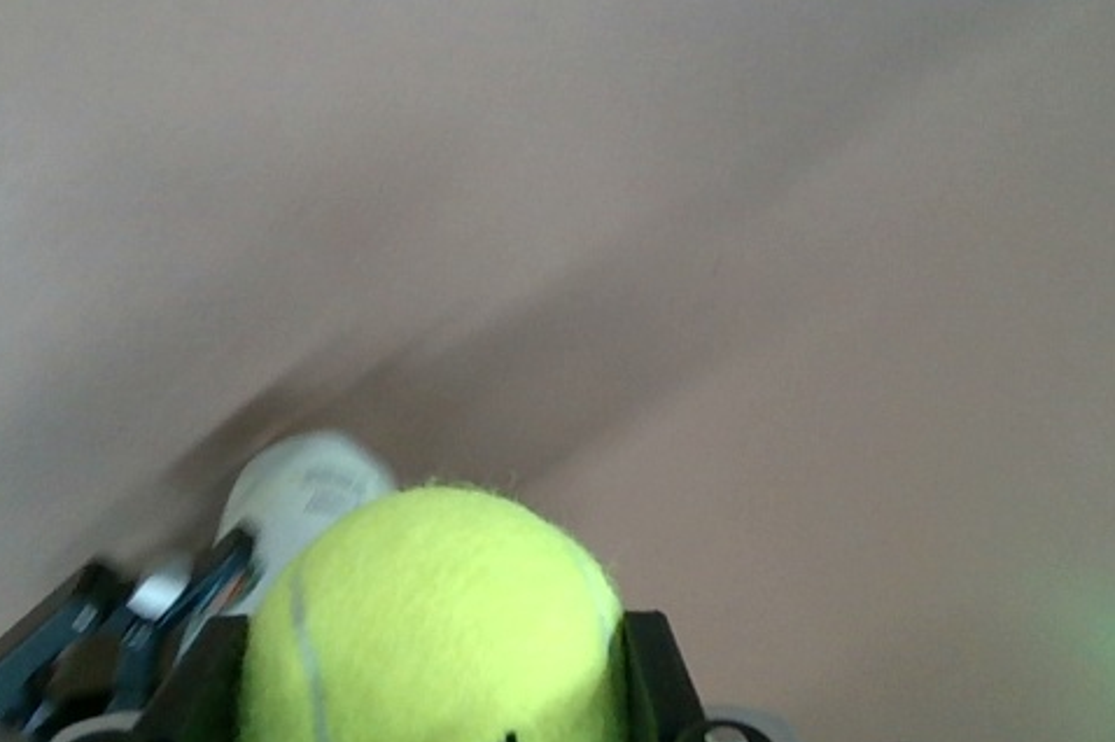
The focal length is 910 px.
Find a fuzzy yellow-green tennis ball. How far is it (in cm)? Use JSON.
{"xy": [435, 682], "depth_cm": 12.6}
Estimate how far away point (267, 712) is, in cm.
13.2
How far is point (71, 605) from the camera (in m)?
0.285
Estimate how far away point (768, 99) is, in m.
0.374
